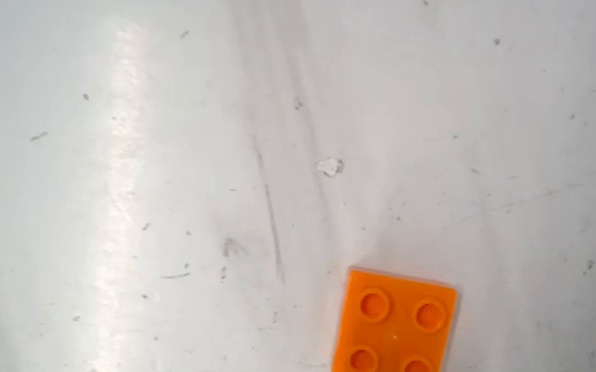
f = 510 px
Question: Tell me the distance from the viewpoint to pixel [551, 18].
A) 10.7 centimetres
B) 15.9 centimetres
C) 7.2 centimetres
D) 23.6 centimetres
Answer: B

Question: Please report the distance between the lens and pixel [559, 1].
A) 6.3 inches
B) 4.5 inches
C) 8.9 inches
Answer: A

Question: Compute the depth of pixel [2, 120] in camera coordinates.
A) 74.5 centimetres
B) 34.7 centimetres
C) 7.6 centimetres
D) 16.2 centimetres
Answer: D

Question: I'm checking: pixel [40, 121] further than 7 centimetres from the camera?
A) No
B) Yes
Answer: B

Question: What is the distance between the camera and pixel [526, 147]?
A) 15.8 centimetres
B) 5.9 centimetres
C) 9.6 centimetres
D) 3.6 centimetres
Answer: A

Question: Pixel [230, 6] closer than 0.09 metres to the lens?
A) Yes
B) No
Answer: B

